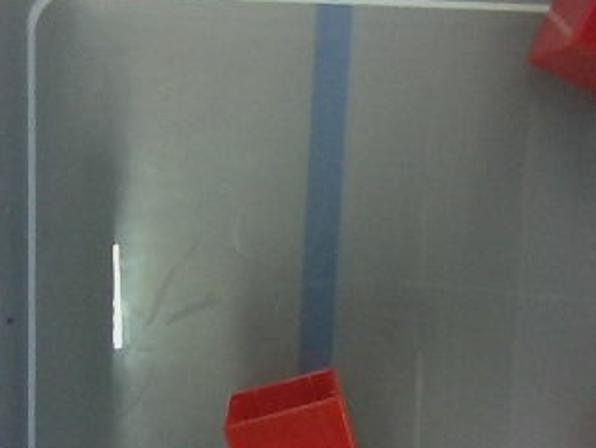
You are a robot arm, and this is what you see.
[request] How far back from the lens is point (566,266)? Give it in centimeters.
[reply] 25.2
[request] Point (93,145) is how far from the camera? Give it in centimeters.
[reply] 24.6
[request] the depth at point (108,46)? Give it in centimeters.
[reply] 24.4
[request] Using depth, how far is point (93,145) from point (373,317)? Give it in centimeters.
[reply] 9.4
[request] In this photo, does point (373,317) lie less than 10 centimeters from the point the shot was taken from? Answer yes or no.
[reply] no
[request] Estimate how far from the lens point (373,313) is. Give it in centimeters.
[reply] 25.2
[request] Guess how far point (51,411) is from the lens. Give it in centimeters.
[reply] 25.2
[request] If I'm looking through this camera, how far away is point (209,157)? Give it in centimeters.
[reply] 24.7
